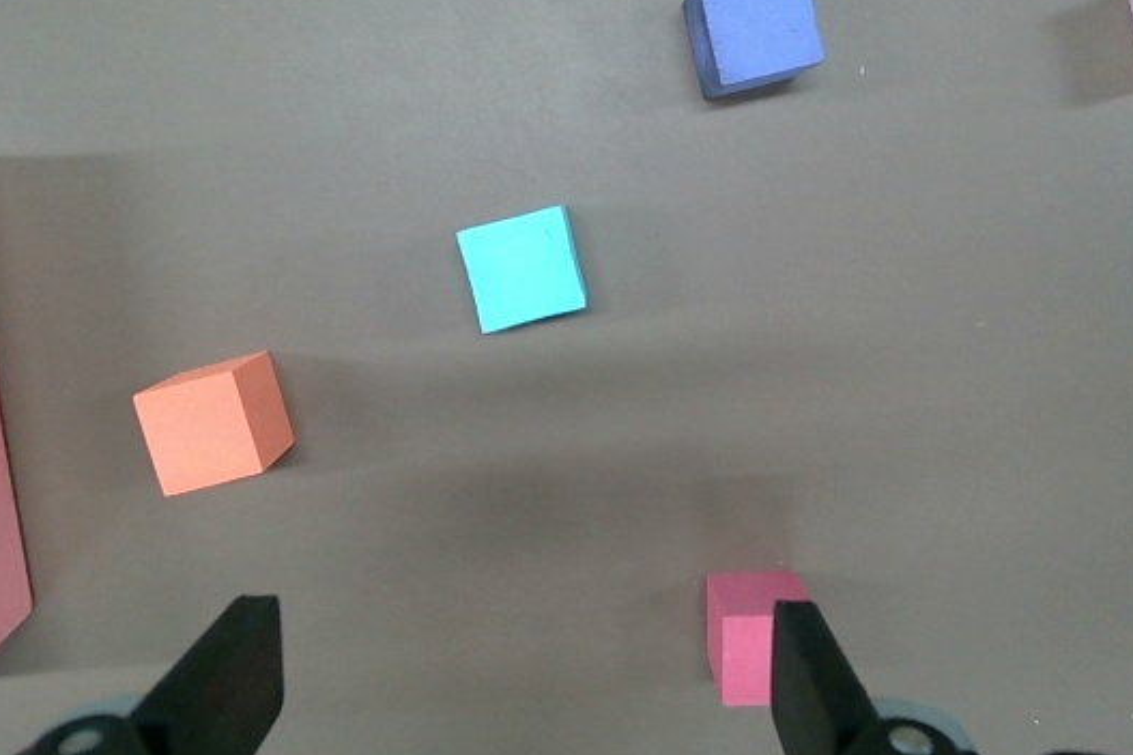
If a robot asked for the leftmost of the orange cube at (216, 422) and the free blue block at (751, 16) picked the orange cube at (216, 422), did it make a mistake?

no

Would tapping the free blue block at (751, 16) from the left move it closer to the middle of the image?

no

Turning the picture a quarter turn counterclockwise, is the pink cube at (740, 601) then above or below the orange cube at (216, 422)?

above

